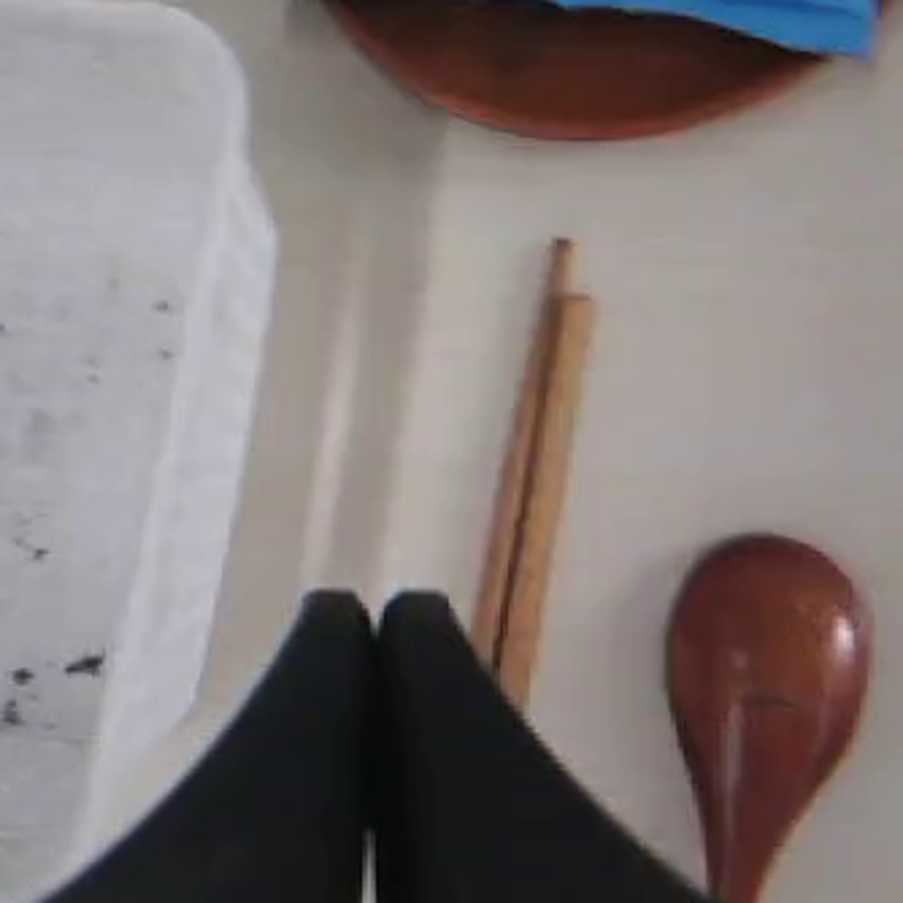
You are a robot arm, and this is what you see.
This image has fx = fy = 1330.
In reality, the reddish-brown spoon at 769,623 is 3.4 cm wide.
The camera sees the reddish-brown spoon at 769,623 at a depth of 26.3 cm.
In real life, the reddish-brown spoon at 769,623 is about 6.5 cm long.
